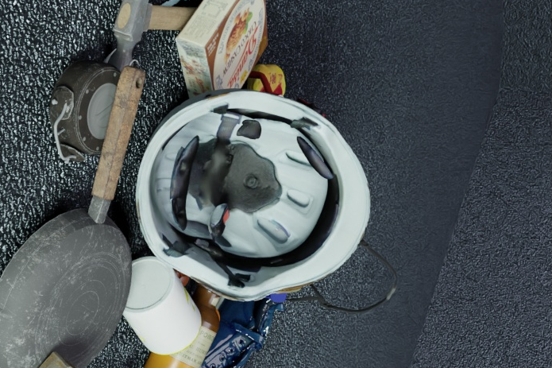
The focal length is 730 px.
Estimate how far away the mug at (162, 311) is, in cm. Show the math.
Edges: (132, 263), (185, 348)
Physical size ≈ 12.3 cm
Apparent size = √((185 − 132)² + (348 − 263)²) = 100 px
Distance from the camera = focal length × physical size ÷ apparent size = 730 × 12.3 ÷ 100 = 89.8 cm
